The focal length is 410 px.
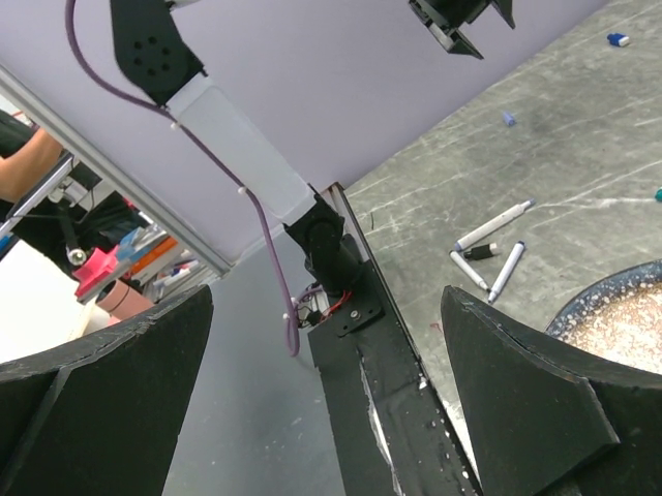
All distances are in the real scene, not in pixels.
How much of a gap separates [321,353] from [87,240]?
1128mm

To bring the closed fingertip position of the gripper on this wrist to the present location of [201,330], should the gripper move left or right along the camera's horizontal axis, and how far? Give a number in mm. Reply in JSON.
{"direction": "left", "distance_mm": 42}

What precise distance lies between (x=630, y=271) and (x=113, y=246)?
1.412m

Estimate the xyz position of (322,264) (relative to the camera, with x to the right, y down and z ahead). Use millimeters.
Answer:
(-22, 24, 539)

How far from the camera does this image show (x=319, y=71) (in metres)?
0.718

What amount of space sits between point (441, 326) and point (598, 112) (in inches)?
14.49

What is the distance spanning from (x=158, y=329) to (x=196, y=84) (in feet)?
1.177

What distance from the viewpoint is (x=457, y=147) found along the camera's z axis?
2.234 feet

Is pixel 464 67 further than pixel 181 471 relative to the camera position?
Yes

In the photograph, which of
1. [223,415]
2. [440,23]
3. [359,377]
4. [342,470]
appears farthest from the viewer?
[223,415]

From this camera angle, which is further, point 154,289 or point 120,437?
point 154,289

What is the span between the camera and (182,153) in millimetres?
737

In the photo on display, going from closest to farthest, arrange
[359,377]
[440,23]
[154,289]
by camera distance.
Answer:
[359,377], [440,23], [154,289]

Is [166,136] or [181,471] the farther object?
[166,136]

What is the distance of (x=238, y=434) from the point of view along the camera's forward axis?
1.728 ft

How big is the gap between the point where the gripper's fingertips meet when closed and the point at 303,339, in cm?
44.3

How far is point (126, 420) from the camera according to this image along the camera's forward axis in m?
0.092

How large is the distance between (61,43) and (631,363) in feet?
2.696

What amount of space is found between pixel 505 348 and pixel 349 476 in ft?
1.214

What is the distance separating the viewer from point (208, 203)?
79.7 cm

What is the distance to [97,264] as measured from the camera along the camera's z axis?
50.60 inches

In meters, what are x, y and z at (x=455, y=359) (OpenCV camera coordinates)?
(0.038, 0.037, 0.132)

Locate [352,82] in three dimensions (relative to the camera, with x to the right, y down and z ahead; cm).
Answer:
(2.5, -29.8, 73.7)

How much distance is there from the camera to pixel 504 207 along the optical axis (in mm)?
528

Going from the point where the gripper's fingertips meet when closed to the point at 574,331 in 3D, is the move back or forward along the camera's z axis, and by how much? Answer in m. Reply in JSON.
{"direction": "forward", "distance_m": 0.207}

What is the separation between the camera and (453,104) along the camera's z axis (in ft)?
2.600

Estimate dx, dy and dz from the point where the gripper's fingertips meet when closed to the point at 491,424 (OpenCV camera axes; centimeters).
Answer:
(4.3, 2.6, -5.0)
